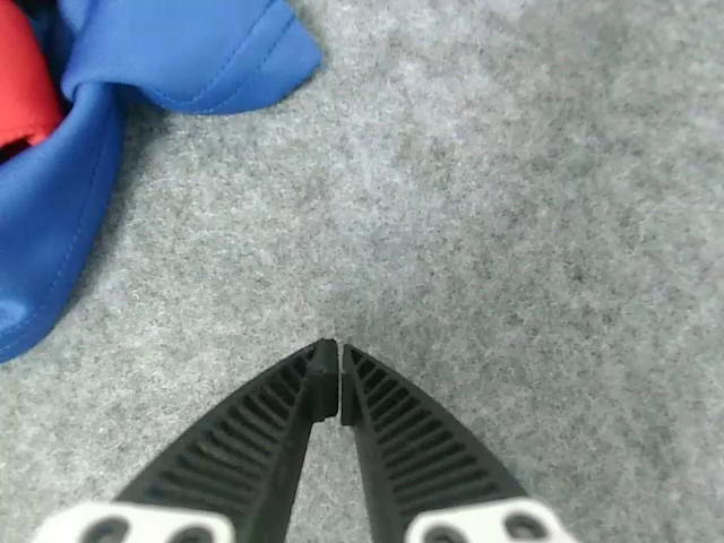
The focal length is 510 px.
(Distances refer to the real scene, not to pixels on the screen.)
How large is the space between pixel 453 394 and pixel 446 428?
0.059m

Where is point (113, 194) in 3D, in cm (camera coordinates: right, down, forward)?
(-8.2, -2.5, 17.3)

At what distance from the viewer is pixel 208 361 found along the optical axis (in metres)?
0.163

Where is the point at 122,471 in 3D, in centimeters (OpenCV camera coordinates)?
(-7.4, 6.5, 16.3)

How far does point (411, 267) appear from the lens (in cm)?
15.7

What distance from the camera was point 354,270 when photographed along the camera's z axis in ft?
0.523

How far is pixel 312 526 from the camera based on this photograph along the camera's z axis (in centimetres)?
15.2

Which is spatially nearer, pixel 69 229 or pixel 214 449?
pixel 214 449

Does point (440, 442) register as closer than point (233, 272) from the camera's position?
Yes

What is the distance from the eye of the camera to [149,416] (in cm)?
16.4

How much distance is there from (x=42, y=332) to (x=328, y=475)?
0.103 meters

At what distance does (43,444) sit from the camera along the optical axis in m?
0.167

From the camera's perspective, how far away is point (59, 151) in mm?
156

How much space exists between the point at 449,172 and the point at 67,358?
13.7cm

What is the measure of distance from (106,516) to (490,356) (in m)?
0.111

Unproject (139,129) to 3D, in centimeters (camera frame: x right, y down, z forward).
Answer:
(-7.3, -4.6, 17.4)

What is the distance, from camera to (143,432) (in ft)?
0.537

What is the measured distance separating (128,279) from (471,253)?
0.111 m

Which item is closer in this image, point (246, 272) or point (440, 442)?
point (440, 442)

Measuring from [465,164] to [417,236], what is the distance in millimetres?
27

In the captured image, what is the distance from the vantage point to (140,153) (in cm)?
17.3
